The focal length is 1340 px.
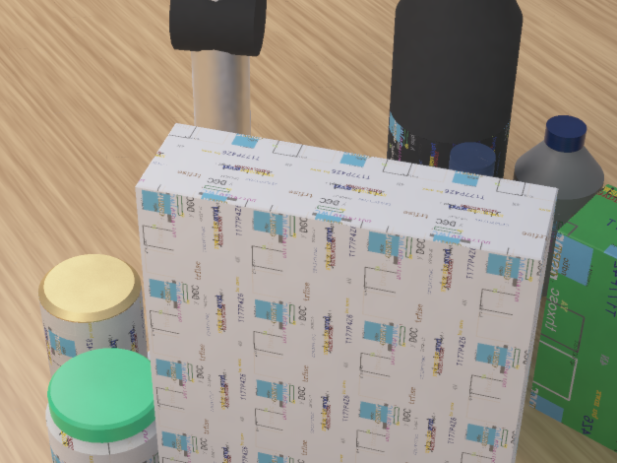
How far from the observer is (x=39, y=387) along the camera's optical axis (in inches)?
37.82

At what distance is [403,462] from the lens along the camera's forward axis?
724 mm

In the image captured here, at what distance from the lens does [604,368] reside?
0.88 meters

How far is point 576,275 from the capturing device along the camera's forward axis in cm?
85.9

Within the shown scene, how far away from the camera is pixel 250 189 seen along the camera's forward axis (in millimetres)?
654

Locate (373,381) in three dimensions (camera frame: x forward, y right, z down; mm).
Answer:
(693, 34, 78)

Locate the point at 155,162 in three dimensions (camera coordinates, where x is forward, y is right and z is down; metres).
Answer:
(0.671, -0.076, -0.035)

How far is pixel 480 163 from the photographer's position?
873mm

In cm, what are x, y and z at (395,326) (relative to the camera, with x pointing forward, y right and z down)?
(66.5, 4.3, 4.7)

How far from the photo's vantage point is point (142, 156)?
1184 mm

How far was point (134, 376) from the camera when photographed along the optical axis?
0.80 m

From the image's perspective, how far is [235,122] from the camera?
1046 mm

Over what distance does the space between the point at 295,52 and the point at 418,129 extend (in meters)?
0.41
